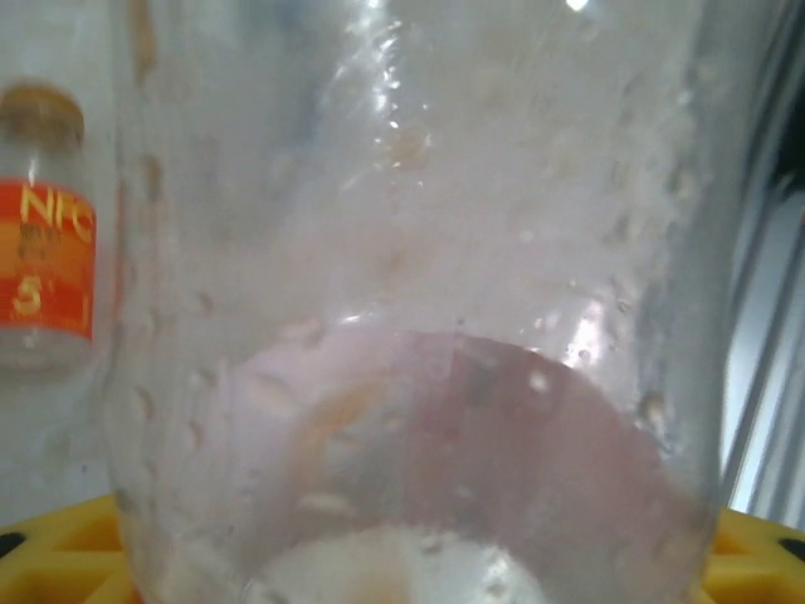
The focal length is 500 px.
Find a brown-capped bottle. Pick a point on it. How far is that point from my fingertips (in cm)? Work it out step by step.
Where the fingertips would meet: at (398, 486), depth ≈ 9.4 cm
Brown-capped bottle: at (45, 208), depth ≈ 23.9 cm
Ahead = object depth - fingertip depth = 23.9 - 9.4 = 14.5 cm
Right of the fingertips ≈ -17.1 cm
Down from the fingertips ≈ -8.2 cm
Straight-line distance = √(ahead² + right² + down²) = √(14.5² + (-17.1)² + (-8.2)²) = 23.9 cm
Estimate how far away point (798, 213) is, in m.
0.35
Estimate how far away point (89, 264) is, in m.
0.25
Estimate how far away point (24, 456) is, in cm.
25.6
